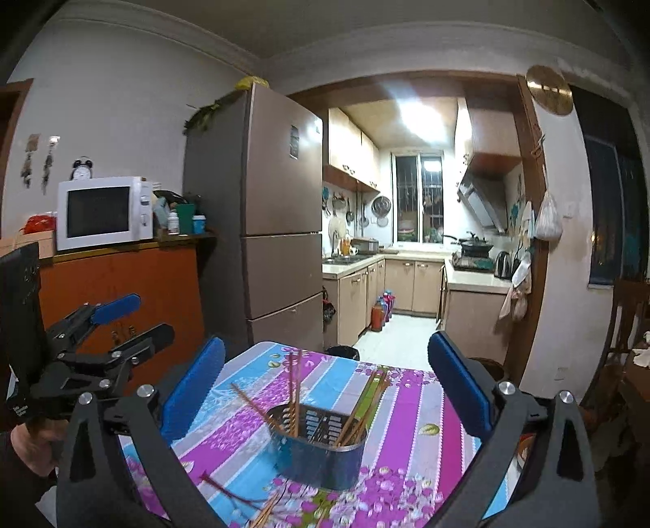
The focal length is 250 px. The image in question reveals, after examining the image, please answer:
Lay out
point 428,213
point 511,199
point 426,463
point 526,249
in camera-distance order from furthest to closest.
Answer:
point 428,213
point 511,199
point 526,249
point 426,463

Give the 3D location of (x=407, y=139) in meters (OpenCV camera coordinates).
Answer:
(1.076, -1.698, 2.851)

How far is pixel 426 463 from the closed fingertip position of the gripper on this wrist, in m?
0.412

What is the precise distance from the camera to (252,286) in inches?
38.32

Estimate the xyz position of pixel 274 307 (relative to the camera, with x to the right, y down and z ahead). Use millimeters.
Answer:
(-231, 172, 1092)

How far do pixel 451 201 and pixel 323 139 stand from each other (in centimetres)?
211.2

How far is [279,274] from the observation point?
3.624 feet

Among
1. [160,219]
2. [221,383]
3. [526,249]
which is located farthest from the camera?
[526,249]

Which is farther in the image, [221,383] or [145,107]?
[145,107]

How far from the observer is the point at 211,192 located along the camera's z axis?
3.400 ft

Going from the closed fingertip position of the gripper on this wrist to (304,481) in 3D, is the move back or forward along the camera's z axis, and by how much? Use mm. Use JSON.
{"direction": "forward", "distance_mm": 172}

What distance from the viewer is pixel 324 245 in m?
2.734

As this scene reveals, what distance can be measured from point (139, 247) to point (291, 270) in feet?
2.262

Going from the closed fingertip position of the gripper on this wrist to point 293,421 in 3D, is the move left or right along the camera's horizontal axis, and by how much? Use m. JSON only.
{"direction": "left", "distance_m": 0.052}

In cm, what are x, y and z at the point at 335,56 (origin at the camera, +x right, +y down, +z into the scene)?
(6.7, -147.0, 125.7)

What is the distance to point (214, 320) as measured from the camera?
112.9 cm

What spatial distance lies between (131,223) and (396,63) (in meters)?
1.648

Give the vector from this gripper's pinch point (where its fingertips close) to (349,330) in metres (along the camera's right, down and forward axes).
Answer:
(0.210, 0.511, 2.022)

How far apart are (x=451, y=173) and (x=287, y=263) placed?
9.696 ft

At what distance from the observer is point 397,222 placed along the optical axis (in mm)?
3485

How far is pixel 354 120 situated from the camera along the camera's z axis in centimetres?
237.2

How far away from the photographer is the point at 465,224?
113.59 inches

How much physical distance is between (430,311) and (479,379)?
3155 mm

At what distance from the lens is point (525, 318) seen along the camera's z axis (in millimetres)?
1102

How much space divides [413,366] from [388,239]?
199.0cm

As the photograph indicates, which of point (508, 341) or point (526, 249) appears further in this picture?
point (508, 341)
